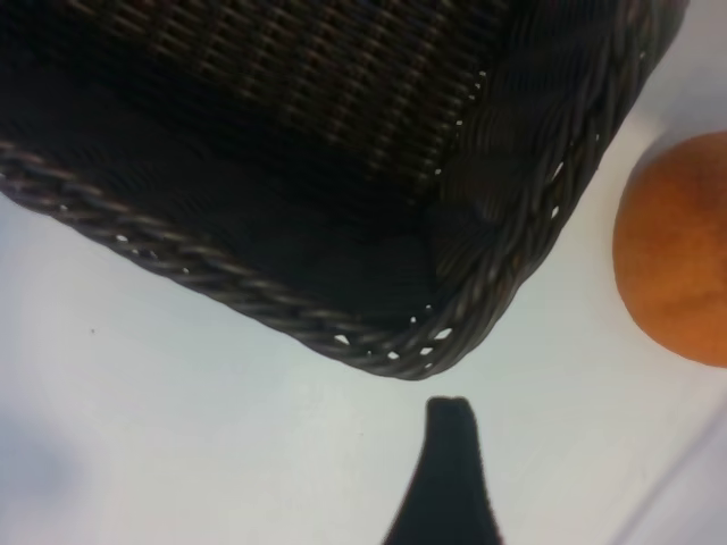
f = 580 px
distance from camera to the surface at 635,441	0.24 m
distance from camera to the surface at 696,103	0.22 m
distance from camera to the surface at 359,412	0.25 m
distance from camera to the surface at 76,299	0.25 m
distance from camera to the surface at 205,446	0.26 m
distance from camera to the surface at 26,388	0.26 m
